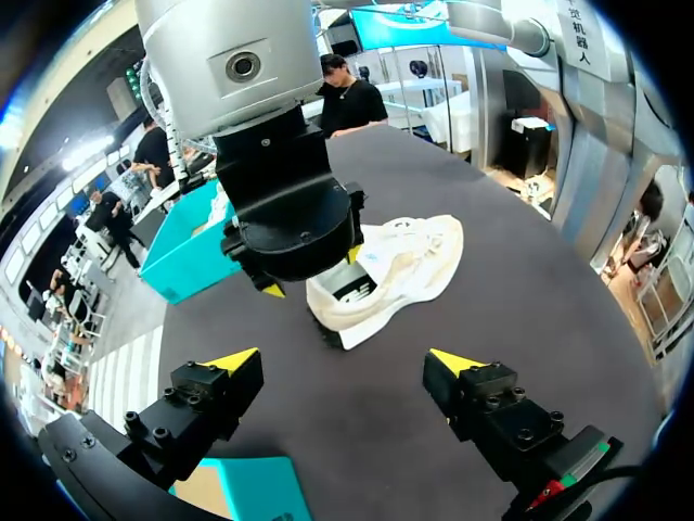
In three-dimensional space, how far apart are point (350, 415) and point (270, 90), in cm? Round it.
34
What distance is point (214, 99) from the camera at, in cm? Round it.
7
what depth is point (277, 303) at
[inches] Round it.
16
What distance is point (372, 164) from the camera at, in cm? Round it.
67
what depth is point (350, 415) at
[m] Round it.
0.26
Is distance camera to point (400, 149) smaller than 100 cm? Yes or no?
yes
